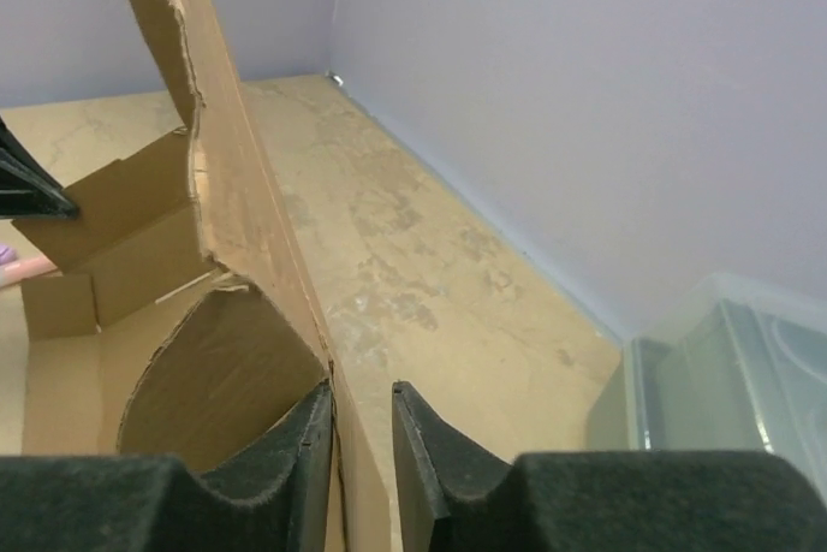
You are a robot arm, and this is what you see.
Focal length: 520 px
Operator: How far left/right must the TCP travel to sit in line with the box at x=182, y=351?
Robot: 3.9 cm to the left
